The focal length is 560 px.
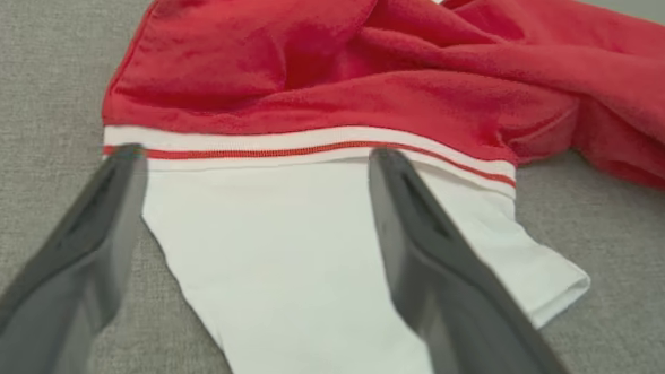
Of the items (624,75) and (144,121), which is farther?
(624,75)

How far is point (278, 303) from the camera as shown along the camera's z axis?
0.577 feet

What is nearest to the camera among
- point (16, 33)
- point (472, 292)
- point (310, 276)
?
point (472, 292)

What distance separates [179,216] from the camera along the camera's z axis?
0.605ft

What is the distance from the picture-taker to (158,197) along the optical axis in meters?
0.187

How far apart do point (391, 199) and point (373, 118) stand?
0.139 meters

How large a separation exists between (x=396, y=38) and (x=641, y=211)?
0.130 m

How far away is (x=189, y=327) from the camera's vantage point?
0.168 meters

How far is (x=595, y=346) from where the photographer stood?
0.683 feet

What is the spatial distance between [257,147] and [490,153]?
0.097 metres

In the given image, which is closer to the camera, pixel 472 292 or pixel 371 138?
pixel 472 292

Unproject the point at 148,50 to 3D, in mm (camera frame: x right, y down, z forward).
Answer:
(-64, -48, 183)

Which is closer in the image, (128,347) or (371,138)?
(128,347)

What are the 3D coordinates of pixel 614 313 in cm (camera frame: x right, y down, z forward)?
(10.1, 4.5, 22.0)

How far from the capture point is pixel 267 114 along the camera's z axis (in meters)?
0.220

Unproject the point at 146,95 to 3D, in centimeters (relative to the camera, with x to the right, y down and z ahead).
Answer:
(-6.7, -3.3, 18.9)

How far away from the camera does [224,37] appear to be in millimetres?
194

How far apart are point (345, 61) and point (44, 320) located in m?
0.195

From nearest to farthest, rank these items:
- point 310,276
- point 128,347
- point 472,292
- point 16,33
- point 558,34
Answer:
point 472,292 < point 128,347 < point 310,276 < point 16,33 < point 558,34

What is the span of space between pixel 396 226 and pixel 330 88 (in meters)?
0.144

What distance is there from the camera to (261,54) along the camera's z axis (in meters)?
0.207

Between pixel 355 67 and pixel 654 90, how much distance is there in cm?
11.9

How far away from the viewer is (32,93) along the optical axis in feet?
0.684
